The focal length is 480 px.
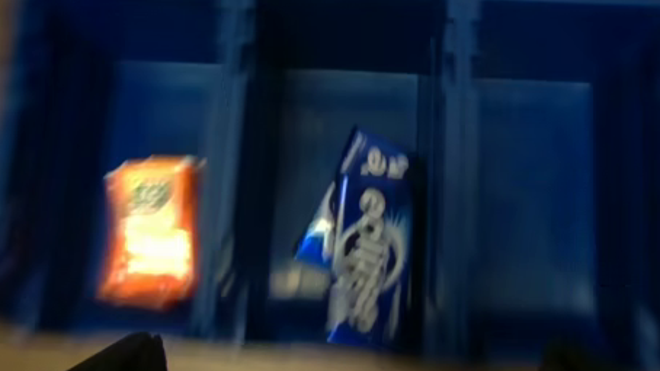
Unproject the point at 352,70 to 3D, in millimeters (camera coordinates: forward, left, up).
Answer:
(287, -14, 69)

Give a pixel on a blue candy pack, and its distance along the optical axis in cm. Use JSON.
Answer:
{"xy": [368, 233], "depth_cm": 24.0}

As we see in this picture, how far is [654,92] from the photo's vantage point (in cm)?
20.9

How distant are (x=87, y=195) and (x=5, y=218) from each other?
0.179 ft

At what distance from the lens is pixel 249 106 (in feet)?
0.715

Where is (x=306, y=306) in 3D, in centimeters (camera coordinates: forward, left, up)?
(26.2, 1.3, -6.6)

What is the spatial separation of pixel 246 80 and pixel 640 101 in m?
0.187

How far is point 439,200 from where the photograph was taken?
0.666 ft

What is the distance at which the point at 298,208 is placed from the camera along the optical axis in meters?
0.273

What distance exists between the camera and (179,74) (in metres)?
0.293

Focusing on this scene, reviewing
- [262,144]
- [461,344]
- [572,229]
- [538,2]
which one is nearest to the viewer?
[461,344]

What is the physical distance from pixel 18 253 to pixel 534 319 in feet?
0.835

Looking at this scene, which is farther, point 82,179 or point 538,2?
point 82,179

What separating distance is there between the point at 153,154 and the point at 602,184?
0.255m

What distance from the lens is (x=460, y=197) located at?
195 millimetres

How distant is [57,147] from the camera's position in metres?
0.229

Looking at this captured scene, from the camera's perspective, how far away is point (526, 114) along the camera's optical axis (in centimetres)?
27.8

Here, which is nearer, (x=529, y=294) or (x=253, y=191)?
(x=253, y=191)
